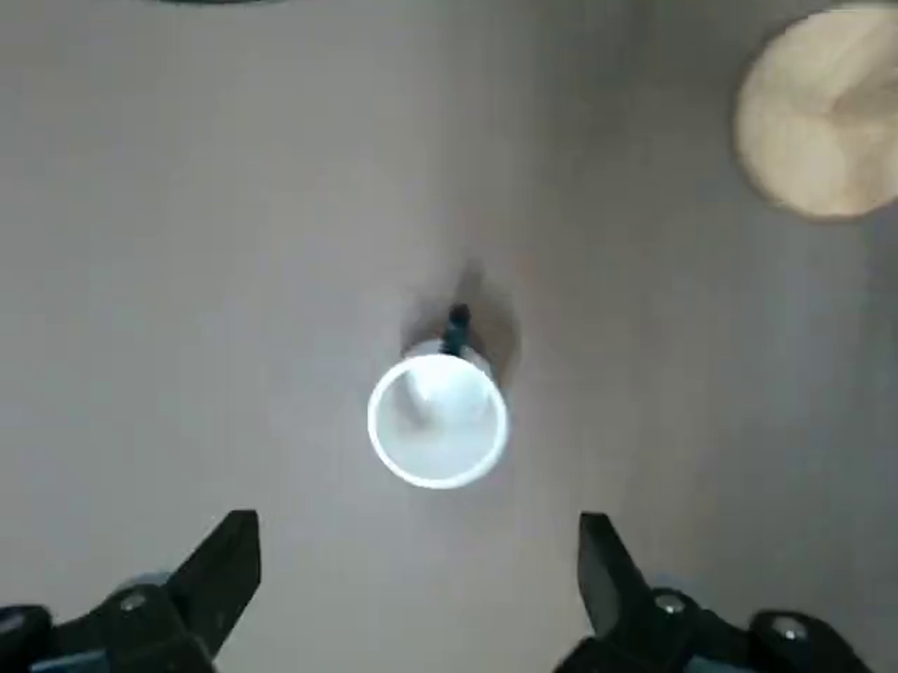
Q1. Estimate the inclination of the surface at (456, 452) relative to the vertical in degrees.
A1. 7 degrees

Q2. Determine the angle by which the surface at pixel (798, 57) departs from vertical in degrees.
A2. 88 degrees

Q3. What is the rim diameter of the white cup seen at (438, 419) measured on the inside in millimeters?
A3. 89 mm

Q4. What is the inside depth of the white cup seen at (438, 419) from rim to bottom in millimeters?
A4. 76 mm

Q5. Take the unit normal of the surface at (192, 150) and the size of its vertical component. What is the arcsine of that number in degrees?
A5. 90 degrees

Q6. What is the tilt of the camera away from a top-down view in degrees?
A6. 10 degrees

